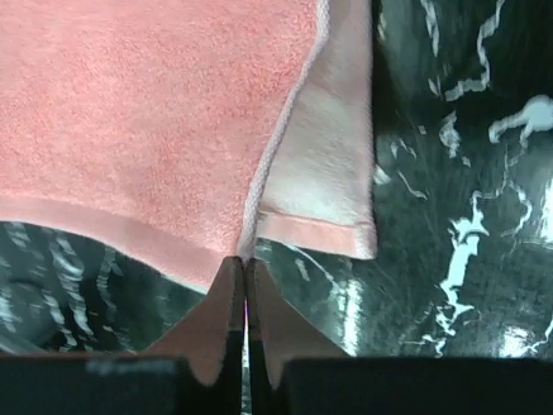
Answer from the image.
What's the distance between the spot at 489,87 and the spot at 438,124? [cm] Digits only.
1.9
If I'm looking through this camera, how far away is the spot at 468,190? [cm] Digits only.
17.2
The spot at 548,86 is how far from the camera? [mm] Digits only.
145
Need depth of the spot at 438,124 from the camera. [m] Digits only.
0.167
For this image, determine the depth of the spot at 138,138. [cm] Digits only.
20.3
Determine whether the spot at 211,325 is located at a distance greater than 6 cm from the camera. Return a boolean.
true
